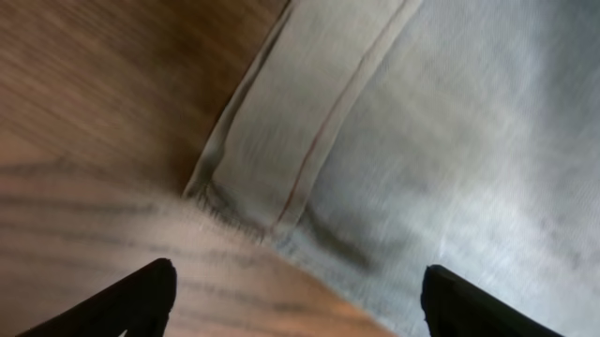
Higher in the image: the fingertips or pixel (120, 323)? the fingertips
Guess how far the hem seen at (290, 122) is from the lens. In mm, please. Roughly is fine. 113
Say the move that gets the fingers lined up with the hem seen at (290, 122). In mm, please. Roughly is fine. 3 to the left / 38 up
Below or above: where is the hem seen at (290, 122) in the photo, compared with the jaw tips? above
